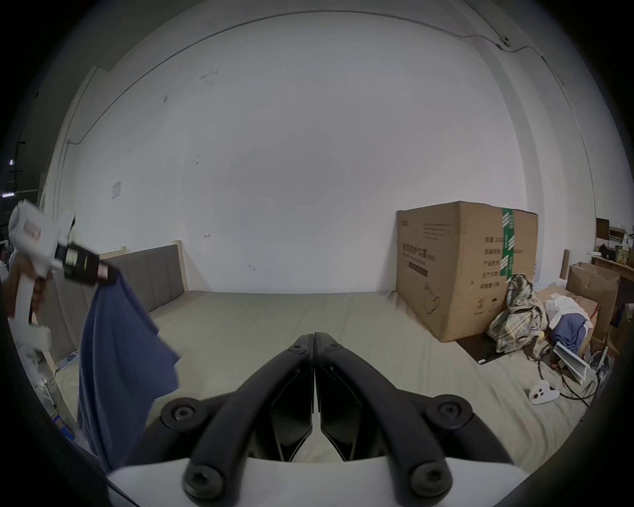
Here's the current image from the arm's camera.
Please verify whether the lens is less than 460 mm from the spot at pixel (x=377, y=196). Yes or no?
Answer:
no
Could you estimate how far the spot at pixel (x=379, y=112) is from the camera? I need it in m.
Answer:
0.95
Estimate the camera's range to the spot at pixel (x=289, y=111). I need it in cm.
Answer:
100
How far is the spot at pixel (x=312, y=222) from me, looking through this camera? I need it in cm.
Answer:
111
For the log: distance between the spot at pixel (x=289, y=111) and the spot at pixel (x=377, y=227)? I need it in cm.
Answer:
96
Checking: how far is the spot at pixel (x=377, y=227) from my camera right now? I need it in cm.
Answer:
109
